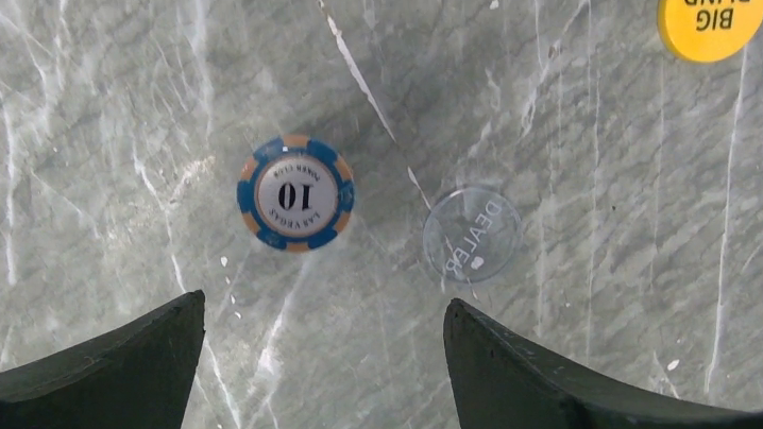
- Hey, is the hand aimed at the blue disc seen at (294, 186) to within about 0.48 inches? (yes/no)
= no
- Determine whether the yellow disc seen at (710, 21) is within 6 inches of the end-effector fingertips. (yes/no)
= no
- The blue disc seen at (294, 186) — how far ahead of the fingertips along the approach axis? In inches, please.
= 1.3
